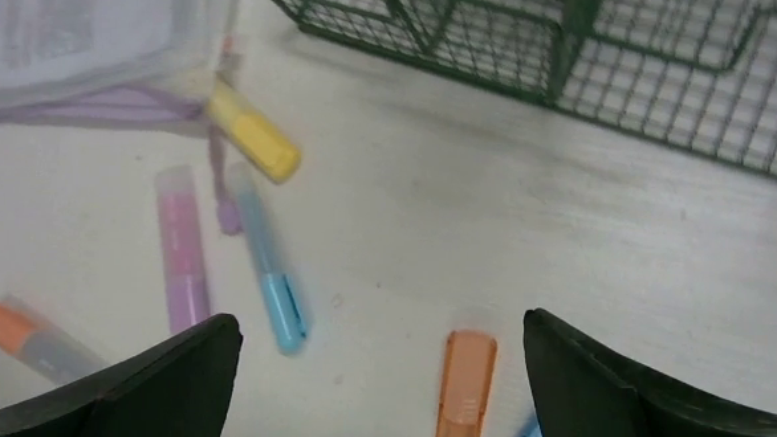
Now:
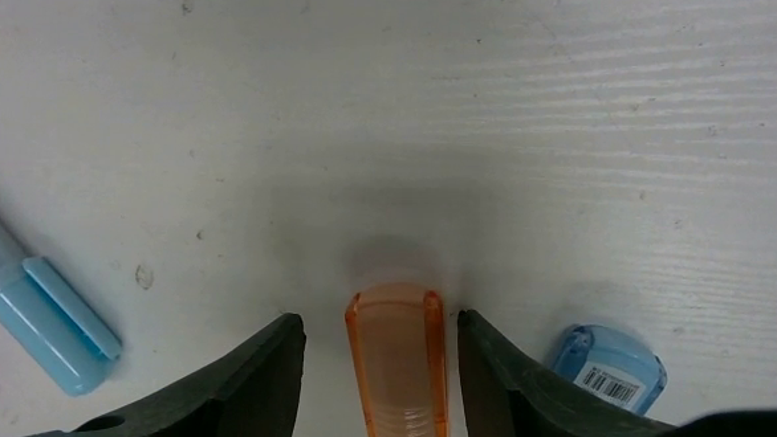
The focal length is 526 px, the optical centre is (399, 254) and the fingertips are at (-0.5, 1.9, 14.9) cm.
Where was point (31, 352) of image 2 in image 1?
[270, 319]
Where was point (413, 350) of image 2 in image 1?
[479, 363]
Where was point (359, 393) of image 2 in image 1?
[442, 382]
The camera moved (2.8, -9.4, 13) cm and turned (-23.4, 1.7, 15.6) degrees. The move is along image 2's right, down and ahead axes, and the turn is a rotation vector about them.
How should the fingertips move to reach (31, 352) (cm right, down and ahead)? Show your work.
Same point in image 1: (270, 319)
Lens distortion: small
Without the rotation = (270, 319) rotated by (23.4, -1.7, -15.6) degrees = (244, 139)
Shift in x = 244 - 31 = 213 px
Pixels from centre = 244 - 399 = -155 px
Depth = (focal length * move right - pixels from centre * move ahead) / shift = (526 * 2.8 - (-155) * 13) / 213 = (1472.8 - (-2015)) / 213 = 3487.8 / 213 = 16.4 cm
Right of the camera: about -11.7 cm
Down from the camera: about 3.1 cm
From the fingertips = (right, down, depth) - fingertips = (-11.7, 3.1, 16.4) - (-0.5, 1.9, 14.9) = (-11.2, 1.2, 1.5) cm
Would the fingertips close on that exact spot? no
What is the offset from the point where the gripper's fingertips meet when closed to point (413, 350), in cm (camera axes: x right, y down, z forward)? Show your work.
Same point in image 1: (479, 363)
Lens distortion: small
Without the rotation = (479, 363) rotated by (23.4, -1.7, -15.6) degrees = (461, 124)
Shift in y = 124 - 350 = -226 px
Pixels from centre = 124 - 254 = -130 px
Depth = (focal length * move down - pixels from centre * move ahead) / shift = (526 * (-9.4) - (-130) * 13) / (-226) = (-4944.4 - (-1690)) / (-226) = -3254.4 / (-226) = 14.4 cm
Right of the camera = (x - centre x) * depth / focal length = (413 - 399) * 14.4 / 526 = 0.4 cm
Down from the camera = (y - centre y) * depth / focal length = (350 - 254) * 14.4 / 526 = 2.6 cm
From the fingertips = (right, down, depth) - fingertips = (0.4, 2.6, 14.4) - (-0.5, 1.9, 14.9) = (0.9, 0.7, -0.5) cm
Would the fingertips close on that exact spot? yes
